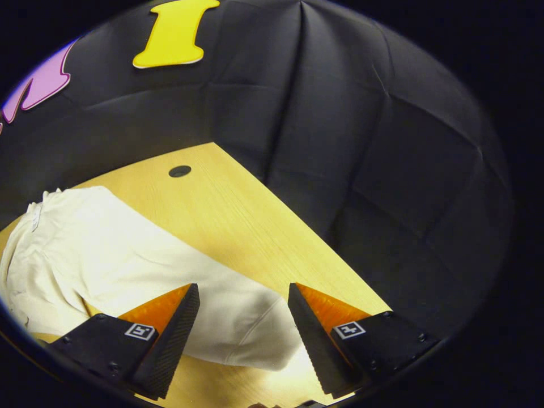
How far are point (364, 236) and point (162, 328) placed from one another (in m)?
0.568

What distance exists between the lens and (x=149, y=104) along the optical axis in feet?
0.941

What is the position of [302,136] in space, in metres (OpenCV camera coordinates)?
(0.086, -0.195, 0.438)

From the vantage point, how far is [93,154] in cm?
26.7

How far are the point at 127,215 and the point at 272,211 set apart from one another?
25.3 cm

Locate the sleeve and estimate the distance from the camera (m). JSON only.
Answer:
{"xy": [243, 308], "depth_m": 0.163}

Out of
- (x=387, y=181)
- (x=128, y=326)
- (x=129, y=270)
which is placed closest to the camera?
(x=128, y=326)

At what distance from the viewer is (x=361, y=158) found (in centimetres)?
42.6

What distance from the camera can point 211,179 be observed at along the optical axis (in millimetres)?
345

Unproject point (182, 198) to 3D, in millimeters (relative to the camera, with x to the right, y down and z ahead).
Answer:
(-157, -12, 292)

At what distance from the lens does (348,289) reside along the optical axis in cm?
19.6

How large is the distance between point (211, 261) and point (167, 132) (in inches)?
15.37

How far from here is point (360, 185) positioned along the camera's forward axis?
460 mm

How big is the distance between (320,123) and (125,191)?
48.8cm

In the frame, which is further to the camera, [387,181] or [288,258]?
[387,181]

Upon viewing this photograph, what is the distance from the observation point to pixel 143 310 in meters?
0.075

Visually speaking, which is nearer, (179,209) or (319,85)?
(179,209)

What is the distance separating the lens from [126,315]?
2.47 inches
